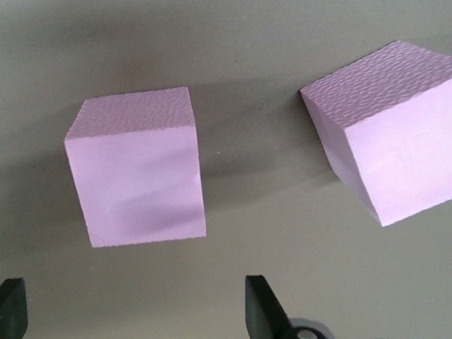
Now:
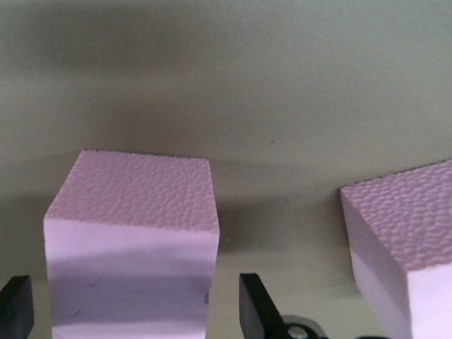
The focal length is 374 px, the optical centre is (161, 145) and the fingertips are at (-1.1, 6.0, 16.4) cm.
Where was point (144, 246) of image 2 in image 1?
[142, 148]
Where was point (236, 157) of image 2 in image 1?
[209, 80]
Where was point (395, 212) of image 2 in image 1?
[340, 94]
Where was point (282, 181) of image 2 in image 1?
[252, 92]
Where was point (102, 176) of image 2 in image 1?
[103, 110]
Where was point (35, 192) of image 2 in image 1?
[55, 142]
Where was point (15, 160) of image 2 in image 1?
[35, 119]
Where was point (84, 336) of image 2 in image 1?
[113, 232]
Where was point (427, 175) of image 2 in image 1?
[366, 62]
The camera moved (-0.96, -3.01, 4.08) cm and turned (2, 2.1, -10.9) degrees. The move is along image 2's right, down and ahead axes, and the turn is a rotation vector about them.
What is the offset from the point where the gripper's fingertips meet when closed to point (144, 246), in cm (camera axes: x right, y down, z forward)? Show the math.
Match in image 1: (142, 148)
Lens distortion: small
Without the rotation = (142, 148) rotated by (-2, -2.1, 10.9) degrees = (127, 156)
Disparity in y = 156 - 246 = -90 px
Pixels from centre = 156 - 145 = 11 px
Depth = (focal length × move down - pixels from centre × move ahead) / disparity = (374 × (-3.01) - 11 × 4.08) / (-90) = (-1125.74 - 44.88) / (-90) = -1170.62 / (-90) = 13.0 cm
Right of the camera = (x - centre x) × depth / focal length = (144 - 161) × 13.0 / 374 = -0.6 cm
Down from the camera = (y - centre y) × depth / focal length = (246 - 145) × 13.0 / 374 = 3.5 cm
Offset = (right, down, depth) - fingertips = (-0.6, 3.5, 13.0) - (-1.1, 6.0, 16.4) = (0.5, -2.5, -3.4) cm
Between the fingers? no
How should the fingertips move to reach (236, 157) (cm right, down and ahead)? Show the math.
Match in image 1: (209, 80)
Lens distortion: small
Without the rotation = (209, 80) rotated by (-2, -2.1, 10.9) degrees = (205, 102)
Disparity in y = 102 - 157 = -55 px
Pixels from centre = 102 - 145 = -43 px
Depth = (focal length × move down - pixels from centre × move ahead) / disparity = (374 × (-3.01) - (-43) × 4.08) / (-55) = (-1125.74 - (-175.44)) / (-55) = -950.3 / (-55) = 17.3 cm
Right of the camera = (x - centre x) × depth / focal length = (236 - 161) × 17.3 / 374 = 3.5 cm
Down from the camera = (y - centre y) × depth / focal length = (157 - 145) × 17.3 / 374 = 0.6 cm
Offset = (right, down, depth) - fingertips = (3.5, 0.6, 17.3) - (-1.1, 6.0, 16.4) = (4.6, -5.4, 0.9) cm
Between the fingers? no
